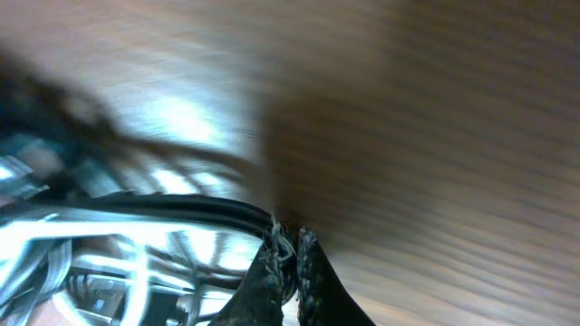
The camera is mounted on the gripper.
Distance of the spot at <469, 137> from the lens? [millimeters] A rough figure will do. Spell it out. Eighty-five millimetres.
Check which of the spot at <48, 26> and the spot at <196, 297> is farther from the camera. The spot at <196, 297>.
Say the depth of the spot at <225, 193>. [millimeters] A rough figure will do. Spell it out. Eighty-nine millimetres.
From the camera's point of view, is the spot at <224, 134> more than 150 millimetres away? Nope.
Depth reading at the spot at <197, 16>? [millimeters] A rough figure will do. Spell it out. Seventy-four millimetres.
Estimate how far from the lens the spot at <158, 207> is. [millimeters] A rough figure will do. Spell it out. Ninety-three millimetres.
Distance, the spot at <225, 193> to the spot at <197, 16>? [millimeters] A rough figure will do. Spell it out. Forty-nine millimetres.
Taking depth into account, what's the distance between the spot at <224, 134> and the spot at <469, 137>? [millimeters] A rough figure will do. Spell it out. Seventy-one millimetres.
